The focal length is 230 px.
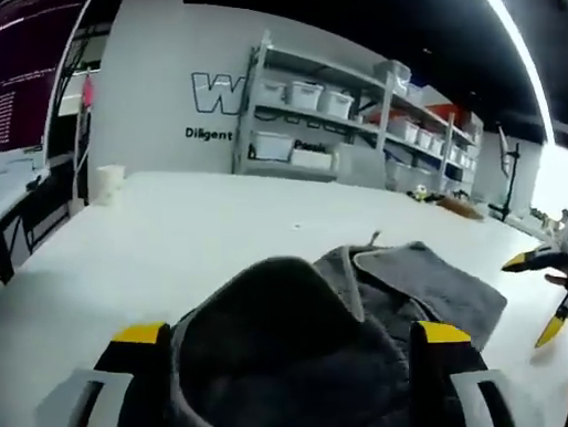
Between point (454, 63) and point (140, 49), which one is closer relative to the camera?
point (140, 49)

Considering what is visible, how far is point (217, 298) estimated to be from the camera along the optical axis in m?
0.155

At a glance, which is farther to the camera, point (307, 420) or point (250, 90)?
point (250, 90)

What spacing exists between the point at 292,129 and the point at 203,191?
7.627ft

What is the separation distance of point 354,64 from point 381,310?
11.143ft

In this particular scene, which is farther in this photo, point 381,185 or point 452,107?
point 452,107

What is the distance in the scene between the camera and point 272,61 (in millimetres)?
2131

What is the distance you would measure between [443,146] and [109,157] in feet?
14.895

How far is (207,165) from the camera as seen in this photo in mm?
2525

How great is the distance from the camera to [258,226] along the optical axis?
456mm

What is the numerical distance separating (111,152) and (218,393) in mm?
2716

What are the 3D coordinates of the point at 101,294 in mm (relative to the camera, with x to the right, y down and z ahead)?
(-201, 86, 186)

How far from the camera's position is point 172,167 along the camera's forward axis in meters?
2.376

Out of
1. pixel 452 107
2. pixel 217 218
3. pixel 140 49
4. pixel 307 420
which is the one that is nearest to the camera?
pixel 307 420

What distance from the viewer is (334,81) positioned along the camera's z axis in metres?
2.561

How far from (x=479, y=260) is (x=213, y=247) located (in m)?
0.623

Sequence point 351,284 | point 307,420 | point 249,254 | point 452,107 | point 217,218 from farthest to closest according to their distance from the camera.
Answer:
point 452,107
point 217,218
point 249,254
point 351,284
point 307,420

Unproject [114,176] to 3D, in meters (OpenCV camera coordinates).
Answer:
(-0.388, -0.089, 0.429)

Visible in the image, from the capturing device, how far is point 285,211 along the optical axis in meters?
0.580

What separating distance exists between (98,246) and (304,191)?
70.1 cm

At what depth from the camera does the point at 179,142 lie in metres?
2.325

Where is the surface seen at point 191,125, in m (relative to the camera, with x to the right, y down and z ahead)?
(-1.018, -0.973, 2.317)

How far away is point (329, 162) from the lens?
2623 millimetres
